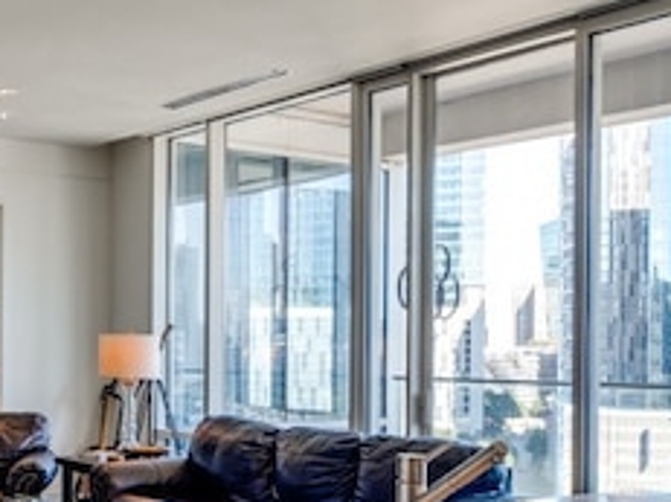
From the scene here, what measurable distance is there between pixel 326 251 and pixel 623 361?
6.95ft

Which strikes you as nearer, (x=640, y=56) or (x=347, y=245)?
(x=640, y=56)

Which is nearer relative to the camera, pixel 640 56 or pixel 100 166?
pixel 640 56

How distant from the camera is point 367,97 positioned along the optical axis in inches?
263

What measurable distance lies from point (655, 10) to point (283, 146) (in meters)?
2.73

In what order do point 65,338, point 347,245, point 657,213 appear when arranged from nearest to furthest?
point 657,213 < point 347,245 < point 65,338

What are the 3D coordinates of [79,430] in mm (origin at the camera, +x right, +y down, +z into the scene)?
(-2061, 1453, 8530)

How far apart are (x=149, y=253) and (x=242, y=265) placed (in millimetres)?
1019

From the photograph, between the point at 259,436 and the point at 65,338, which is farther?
the point at 65,338

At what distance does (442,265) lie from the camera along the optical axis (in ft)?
20.3

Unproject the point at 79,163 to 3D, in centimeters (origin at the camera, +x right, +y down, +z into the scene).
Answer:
(-205, -70, 862)

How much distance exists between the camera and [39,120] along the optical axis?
24.8 feet

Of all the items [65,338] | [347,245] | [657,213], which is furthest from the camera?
[65,338]

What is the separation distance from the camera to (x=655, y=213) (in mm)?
5375

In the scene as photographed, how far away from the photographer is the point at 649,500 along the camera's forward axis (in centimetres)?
303

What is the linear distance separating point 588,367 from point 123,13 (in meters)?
2.78

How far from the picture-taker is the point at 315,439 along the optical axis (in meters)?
5.45

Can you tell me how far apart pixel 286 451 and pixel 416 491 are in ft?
10.8

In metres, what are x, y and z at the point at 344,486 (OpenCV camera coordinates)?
(0.04, 1.14, 5.25)

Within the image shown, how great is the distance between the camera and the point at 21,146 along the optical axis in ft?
27.2

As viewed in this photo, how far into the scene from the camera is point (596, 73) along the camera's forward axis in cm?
562

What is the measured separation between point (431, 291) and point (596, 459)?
1.34m

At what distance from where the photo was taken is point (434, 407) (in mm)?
6142
